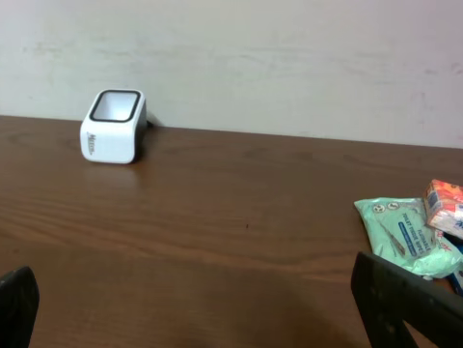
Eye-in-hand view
The gripper tips — how far from the green packet?
=> 31.4 centimetres.
